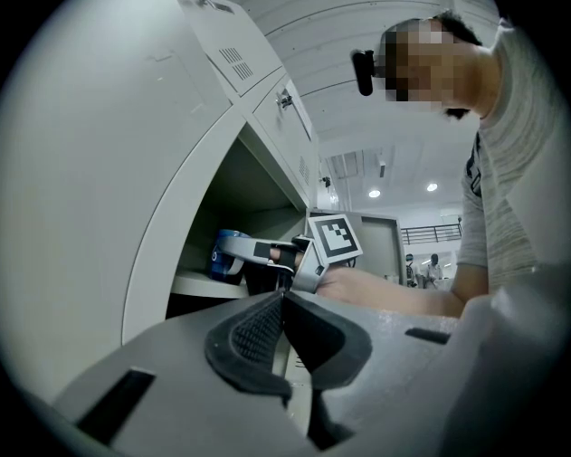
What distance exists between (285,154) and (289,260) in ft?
0.71

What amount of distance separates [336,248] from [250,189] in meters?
0.27

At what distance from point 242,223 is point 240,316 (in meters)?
0.44

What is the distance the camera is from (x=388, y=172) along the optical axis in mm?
3907

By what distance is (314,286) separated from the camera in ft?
0.48

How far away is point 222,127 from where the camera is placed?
0.12m

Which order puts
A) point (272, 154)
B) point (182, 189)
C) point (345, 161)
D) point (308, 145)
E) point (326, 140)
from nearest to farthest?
point (182, 189), point (272, 154), point (308, 145), point (326, 140), point (345, 161)

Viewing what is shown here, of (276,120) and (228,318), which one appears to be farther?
(276,120)

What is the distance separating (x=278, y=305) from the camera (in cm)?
9.6

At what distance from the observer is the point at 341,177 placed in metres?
4.91

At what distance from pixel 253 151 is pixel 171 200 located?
16.4 centimetres

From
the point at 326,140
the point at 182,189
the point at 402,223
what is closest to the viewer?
the point at 182,189

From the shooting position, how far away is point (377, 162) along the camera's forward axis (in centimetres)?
380.9

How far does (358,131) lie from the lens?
4.447 feet

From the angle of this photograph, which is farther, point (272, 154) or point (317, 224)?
point (272, 154)

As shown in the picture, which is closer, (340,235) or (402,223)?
(340,235)

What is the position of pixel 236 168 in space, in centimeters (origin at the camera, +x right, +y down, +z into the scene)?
(-10.5, -12.9, 27.1)

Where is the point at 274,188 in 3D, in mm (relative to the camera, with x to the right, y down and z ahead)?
(-27, -98, 326)

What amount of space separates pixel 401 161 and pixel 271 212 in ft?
16.66

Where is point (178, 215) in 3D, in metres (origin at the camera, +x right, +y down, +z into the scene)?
(-0.081, -0.010, 0.088)

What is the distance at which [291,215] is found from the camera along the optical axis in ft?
1.28

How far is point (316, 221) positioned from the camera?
178 mm

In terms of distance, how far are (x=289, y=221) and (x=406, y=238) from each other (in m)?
7.37
